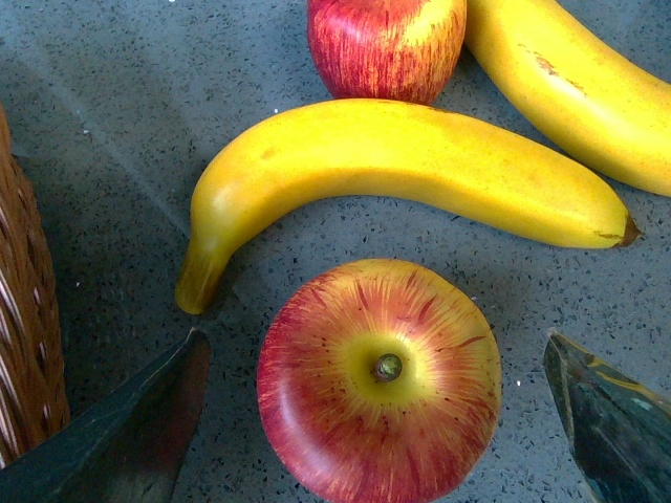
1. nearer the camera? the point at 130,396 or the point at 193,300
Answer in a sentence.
The point at 130,396 is closer to the camera.
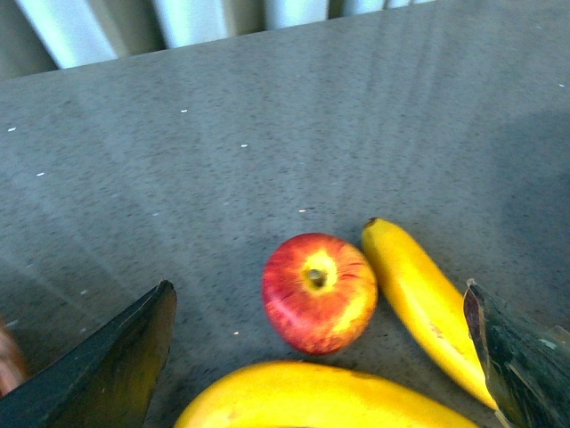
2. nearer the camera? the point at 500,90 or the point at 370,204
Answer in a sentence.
The point at 370,204 is closer to the camera.
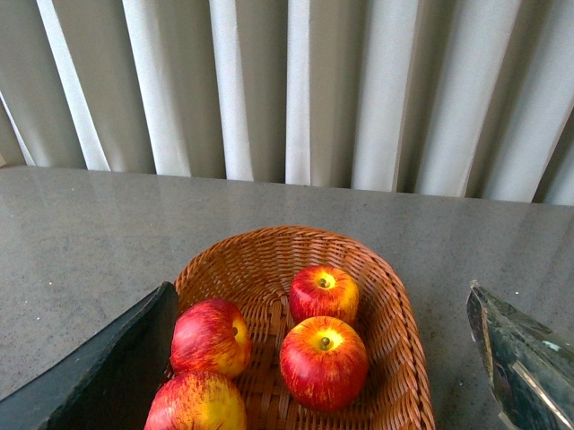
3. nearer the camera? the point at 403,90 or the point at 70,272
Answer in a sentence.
The point at 70,272 is closer to the camera.
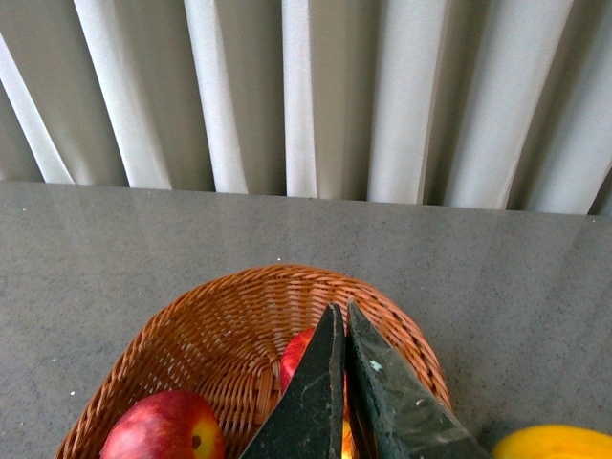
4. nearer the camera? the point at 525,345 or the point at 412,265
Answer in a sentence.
The point at 525,345 is closer to the camera.
